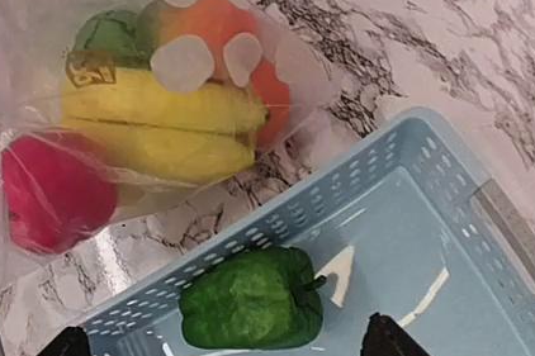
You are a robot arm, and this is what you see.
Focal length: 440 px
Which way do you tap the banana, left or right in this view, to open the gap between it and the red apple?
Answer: right
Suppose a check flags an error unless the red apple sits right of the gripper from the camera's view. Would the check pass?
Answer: no
